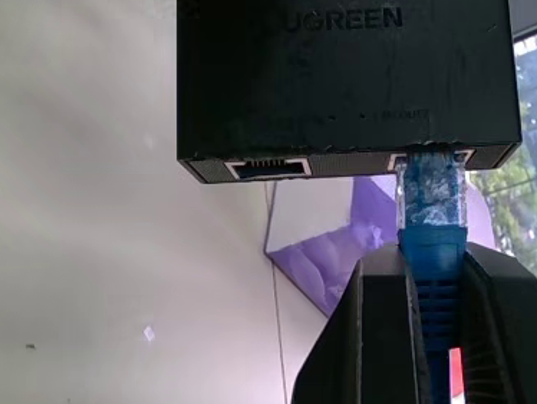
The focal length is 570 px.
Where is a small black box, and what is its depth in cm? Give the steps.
Pixel: (345, 42)
Endpoints: (178, 46), (510, 29)
Size in the image = sqrt((510 - 178)^2 + (46 - 29)^2) = 332 px
Actual size ≈ 6.0 cm
Distance from the camera = focal length * actual size / size in the image = 570 * 6.0 / 332 = 10.3 cm
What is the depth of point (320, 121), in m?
0.098
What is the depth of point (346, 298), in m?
0.084
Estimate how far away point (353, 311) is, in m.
0.079
